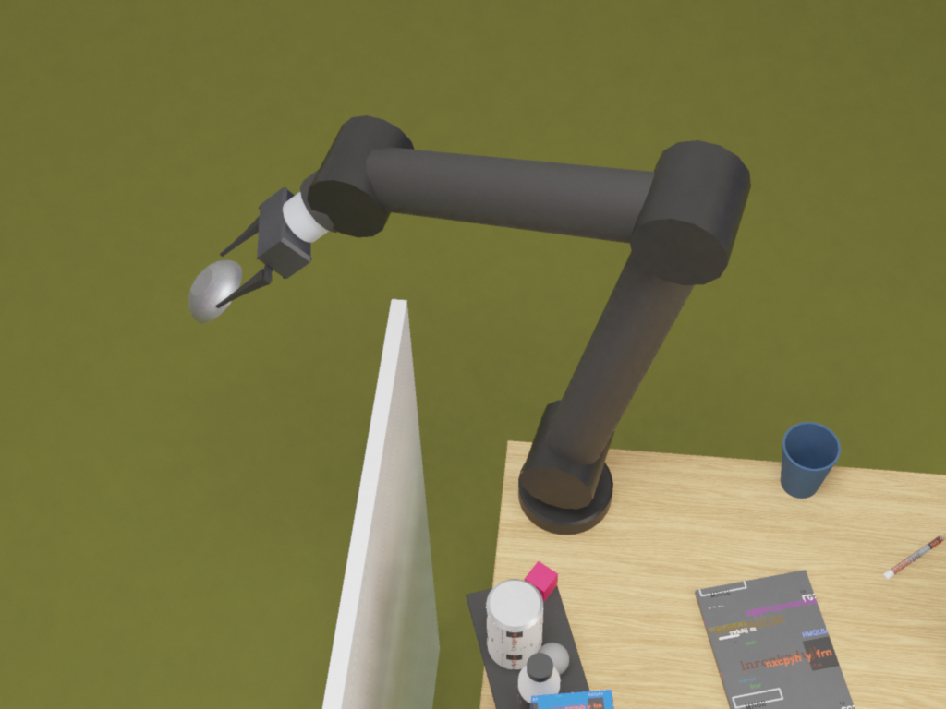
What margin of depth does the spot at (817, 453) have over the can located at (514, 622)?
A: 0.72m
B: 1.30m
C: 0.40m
C
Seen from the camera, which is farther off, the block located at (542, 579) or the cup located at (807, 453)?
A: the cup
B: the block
A
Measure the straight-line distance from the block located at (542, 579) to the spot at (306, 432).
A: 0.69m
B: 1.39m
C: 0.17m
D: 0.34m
B
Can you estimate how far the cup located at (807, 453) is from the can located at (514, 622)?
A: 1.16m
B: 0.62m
B
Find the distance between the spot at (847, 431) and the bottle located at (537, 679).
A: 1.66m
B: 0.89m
A
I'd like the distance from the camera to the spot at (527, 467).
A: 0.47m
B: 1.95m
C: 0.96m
B
